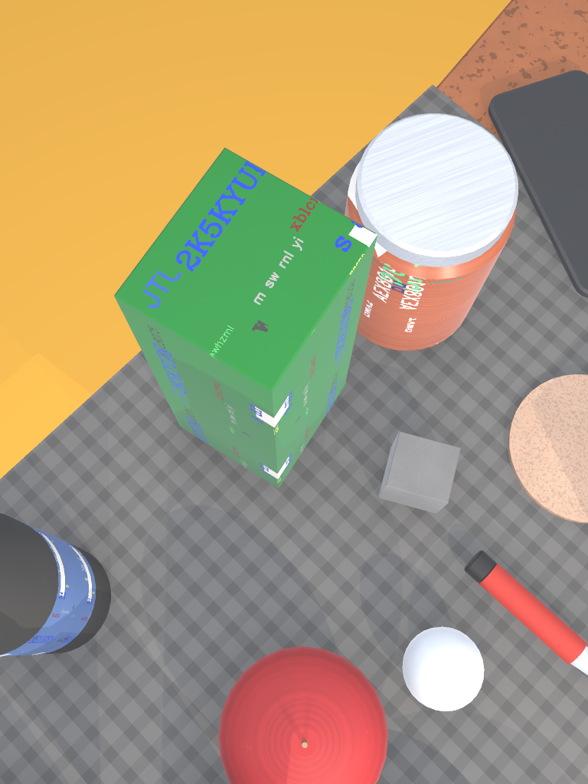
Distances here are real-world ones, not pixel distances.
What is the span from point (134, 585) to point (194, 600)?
3.5 cm

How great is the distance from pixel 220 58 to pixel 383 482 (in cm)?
119.7

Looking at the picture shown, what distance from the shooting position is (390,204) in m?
0.408

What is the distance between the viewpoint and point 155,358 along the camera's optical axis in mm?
378

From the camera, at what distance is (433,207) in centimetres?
40.7

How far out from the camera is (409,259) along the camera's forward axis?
410 millimetres

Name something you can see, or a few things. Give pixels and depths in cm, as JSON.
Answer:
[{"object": "marker", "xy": [528, 610], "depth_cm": 47.0}, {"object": "box", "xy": [250, 312], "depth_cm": 31.6}]

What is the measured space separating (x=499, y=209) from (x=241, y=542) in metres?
0.233

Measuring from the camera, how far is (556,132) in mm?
562

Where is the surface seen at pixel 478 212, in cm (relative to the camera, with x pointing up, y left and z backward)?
(8.5, -8.8, -40.7)

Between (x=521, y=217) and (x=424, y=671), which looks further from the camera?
(x=521, y=217)

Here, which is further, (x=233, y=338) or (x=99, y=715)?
(x=99, y=715)

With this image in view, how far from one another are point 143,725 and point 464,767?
175 mm

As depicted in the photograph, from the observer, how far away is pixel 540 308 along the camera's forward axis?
0.536 metres

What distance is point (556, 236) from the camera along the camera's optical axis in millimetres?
541

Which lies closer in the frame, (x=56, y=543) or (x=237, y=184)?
(x=237, y=184)

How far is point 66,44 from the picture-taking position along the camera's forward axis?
4.901 feet

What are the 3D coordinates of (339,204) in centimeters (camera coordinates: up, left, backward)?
(12.2, -3.0, -55.6)
